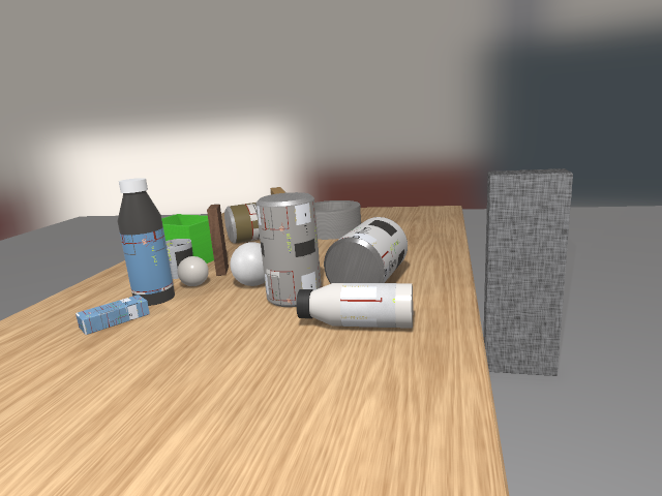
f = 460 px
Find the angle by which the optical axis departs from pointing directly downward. 74°
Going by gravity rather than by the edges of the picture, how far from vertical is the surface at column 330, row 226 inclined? 0°
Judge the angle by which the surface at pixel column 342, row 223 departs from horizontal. 90°
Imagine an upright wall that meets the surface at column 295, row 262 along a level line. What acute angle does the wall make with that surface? 0°
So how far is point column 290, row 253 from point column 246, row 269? 3.6 inches
